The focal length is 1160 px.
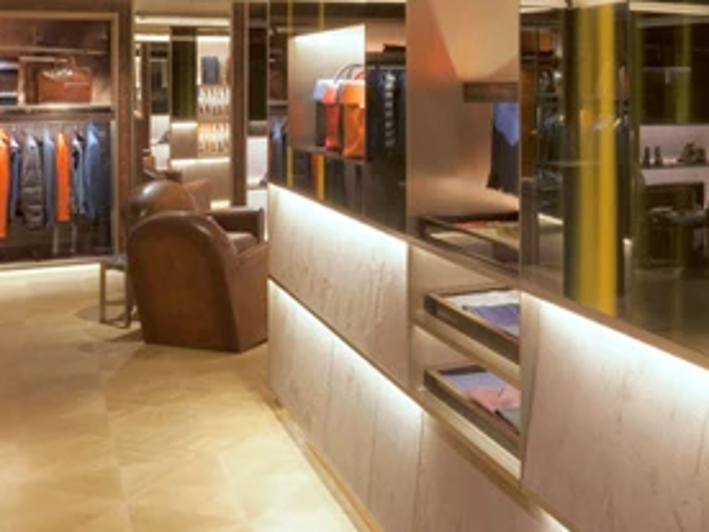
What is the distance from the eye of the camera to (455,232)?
136 inches

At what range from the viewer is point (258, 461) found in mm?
5253

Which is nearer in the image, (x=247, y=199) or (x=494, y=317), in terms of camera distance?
(x=494, y=317)

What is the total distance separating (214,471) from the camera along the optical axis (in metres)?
5.15

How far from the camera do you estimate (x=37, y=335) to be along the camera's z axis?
341 inches

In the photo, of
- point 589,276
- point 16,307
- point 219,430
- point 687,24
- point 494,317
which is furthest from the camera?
point 16,307

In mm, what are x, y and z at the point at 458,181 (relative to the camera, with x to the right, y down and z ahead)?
(336, -272, 3723)

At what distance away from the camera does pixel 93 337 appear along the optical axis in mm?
8459

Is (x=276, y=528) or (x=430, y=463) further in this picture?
(x=276, y=528)

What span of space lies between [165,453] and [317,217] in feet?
4.37

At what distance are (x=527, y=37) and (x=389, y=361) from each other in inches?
56.8

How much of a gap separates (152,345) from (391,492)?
4.36 m

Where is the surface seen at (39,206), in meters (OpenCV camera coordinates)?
(-3.02, -0.58, 11.99)

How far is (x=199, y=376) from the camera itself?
7071 millimetres

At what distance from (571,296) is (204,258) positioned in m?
5.45

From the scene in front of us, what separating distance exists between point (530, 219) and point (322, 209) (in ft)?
7.69

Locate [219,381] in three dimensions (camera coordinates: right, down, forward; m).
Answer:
(-0.75, 0.67, 6.90)

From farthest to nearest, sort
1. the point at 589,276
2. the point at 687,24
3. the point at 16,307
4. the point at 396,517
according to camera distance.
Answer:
the point at 16,307 > the point at 396,517 > the point at 589,276 > the point at 687,24

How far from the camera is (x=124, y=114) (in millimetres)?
12334

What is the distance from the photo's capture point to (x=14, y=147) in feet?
39.3

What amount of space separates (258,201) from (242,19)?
2134 mm

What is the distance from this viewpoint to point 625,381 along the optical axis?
2.25 meters

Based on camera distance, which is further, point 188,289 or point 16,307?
point 16,307
